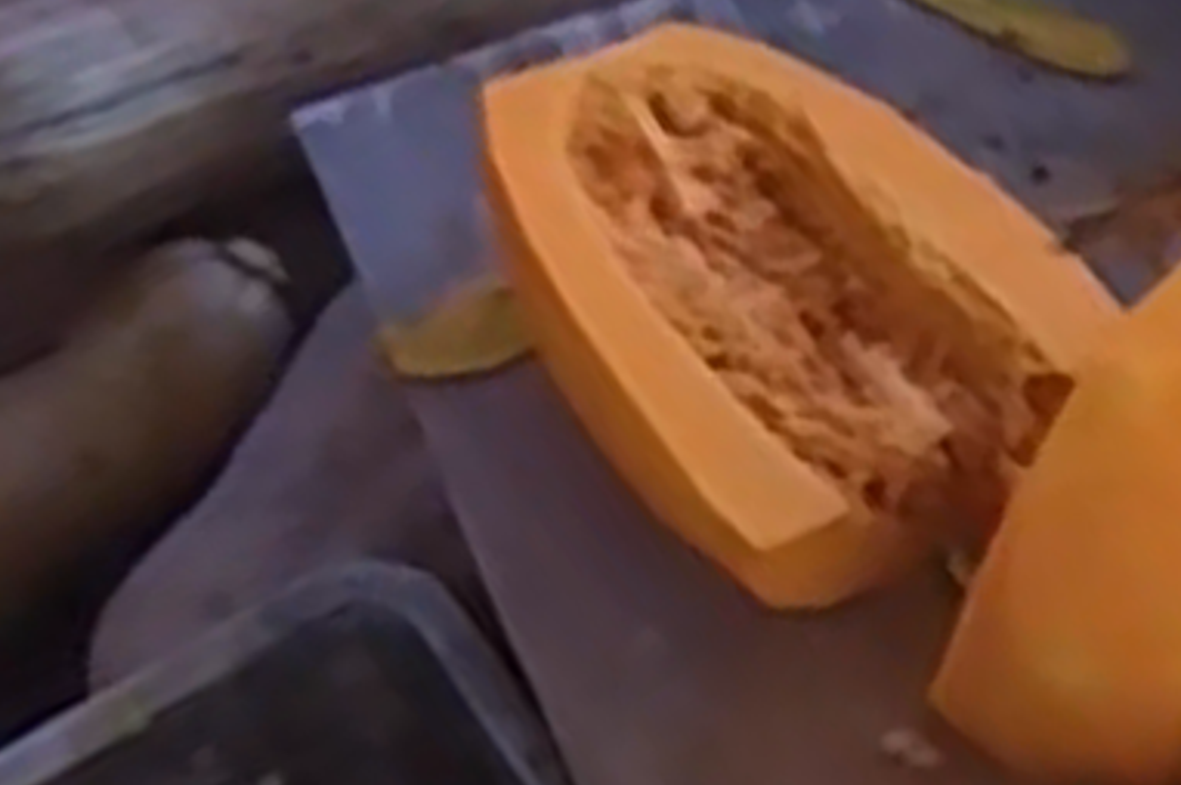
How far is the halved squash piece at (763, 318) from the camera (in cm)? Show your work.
Edges: (490, 84), (1004, 503)
Actual span ~ 20.6 cm
Span in pixels = sqrt((1004 - 490)**2 + (503 - 84)**2) = 663 px
Focal length ~ 2410 px
Depth = focal length * actual span / span in pixels = 2410 * 20.6 / 663 = 74.9 cm
